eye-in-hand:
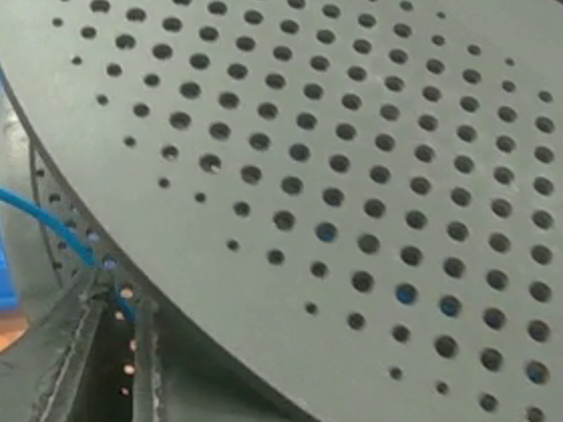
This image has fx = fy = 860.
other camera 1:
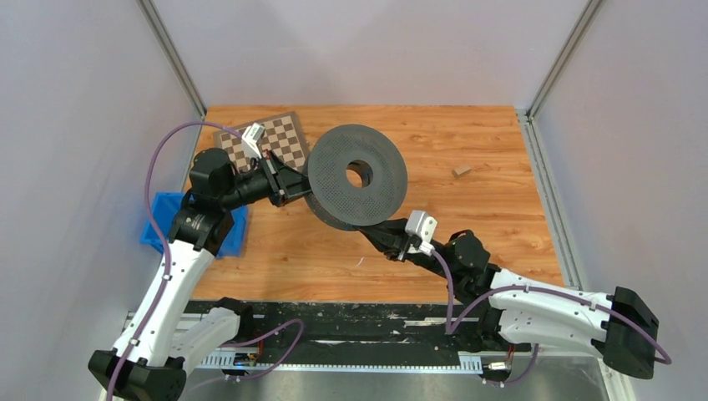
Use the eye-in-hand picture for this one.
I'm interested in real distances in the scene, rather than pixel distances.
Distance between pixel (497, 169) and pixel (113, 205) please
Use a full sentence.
The segment joining pixel (497, 169) and pixel (113, 205) has a length of 2 inches.
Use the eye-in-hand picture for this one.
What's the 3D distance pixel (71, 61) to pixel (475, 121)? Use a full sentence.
Pixel (71, 61) and pixel (475, 121) are 2 inches apart.
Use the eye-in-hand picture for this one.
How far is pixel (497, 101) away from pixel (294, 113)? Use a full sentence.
A straight line from pixel (497, 101) to pixel (294, 113) would be 1 inch long.
